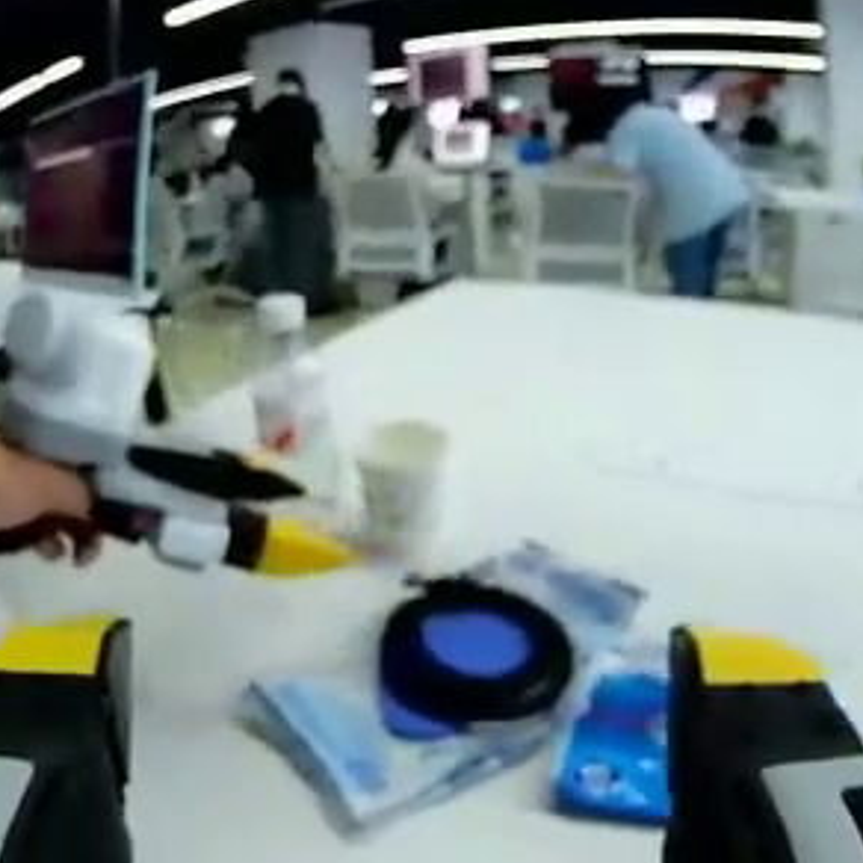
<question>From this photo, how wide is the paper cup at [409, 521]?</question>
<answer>approximately 54 mm</answer>
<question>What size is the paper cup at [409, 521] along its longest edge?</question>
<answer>approximately 103 mm</answer>
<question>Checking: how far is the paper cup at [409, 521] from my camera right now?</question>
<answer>approximately 424 mm</answer>
